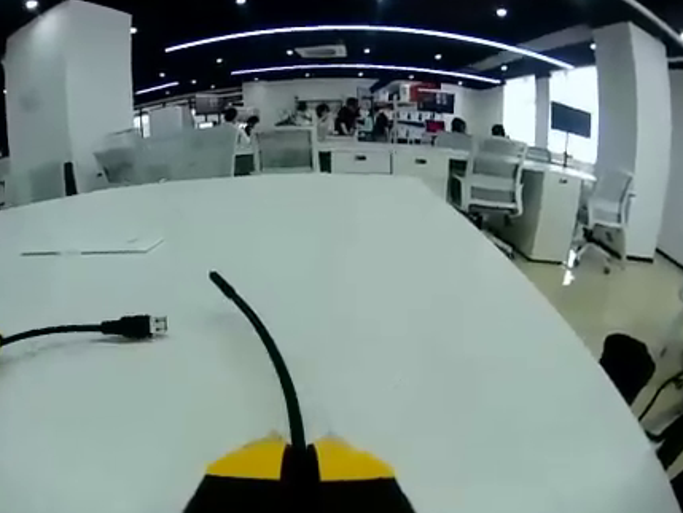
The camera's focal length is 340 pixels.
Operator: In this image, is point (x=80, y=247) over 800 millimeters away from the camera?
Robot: No.
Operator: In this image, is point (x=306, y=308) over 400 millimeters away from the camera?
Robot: No.
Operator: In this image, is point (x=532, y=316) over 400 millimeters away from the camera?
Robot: No.
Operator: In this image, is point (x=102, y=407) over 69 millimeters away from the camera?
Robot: Yes.
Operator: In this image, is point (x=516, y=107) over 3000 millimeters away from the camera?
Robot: Yes.
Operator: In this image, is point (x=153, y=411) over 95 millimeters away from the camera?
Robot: Yes.
